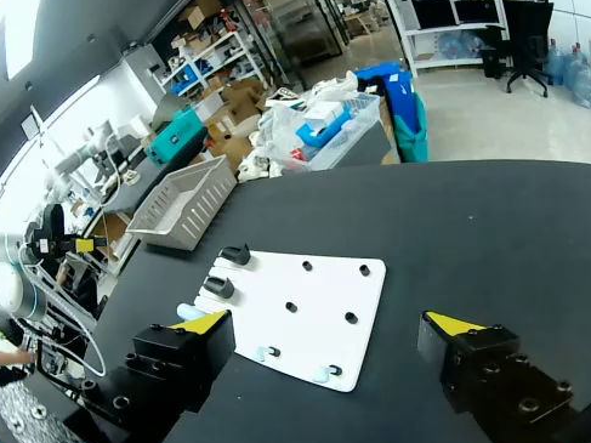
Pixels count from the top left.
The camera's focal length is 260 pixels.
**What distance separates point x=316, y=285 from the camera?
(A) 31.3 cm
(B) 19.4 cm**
A

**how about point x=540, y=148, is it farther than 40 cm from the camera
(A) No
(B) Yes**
B

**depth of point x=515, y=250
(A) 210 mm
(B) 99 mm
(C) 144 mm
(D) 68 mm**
A

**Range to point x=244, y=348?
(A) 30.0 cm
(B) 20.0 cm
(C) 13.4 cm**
A

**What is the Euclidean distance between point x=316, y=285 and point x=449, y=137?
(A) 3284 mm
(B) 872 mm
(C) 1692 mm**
C

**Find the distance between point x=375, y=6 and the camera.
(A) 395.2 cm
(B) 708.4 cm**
A

